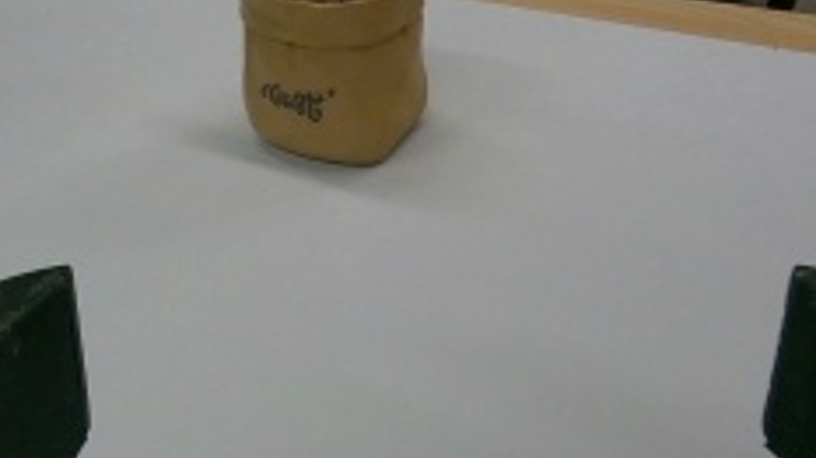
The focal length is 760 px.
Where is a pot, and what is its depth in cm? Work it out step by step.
Pixel: (334, 47)
Edges: (246, 54), (422, 54)
Apparent size = 422 − 246 = 176 px
Real size ≈ 7.5 cm
Distance = focal length × real size ÷ apparent size = 760 × 7.5 ÷ 176 = 32.4 cm
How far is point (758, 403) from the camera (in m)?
0.225
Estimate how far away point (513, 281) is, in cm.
27.5
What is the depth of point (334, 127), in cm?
32.4
